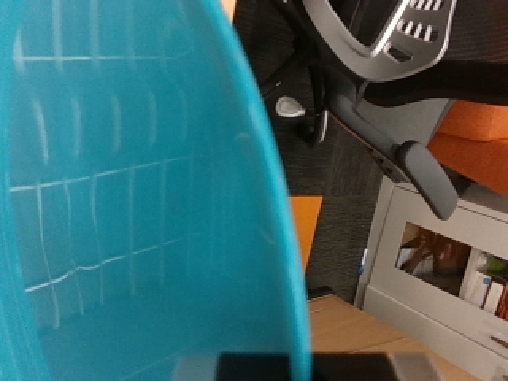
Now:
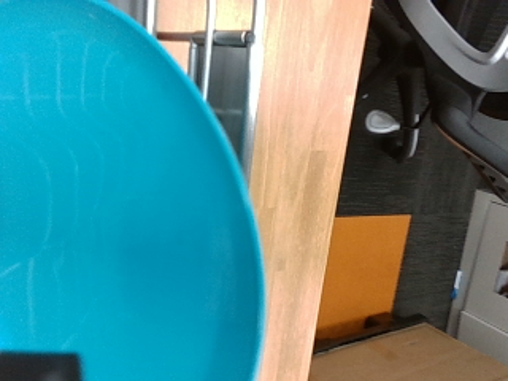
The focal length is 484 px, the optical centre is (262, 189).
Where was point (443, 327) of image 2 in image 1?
[351, 300]
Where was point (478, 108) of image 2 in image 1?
[362, 96]
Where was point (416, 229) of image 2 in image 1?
[327, 209]
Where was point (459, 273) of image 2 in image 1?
[366, 251]
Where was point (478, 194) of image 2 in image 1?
[384, 179]
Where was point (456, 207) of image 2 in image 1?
[364, 190]
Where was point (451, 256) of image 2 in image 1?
[359, 235]
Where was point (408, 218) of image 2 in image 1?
[320, 199]
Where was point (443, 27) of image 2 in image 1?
[335, 23]
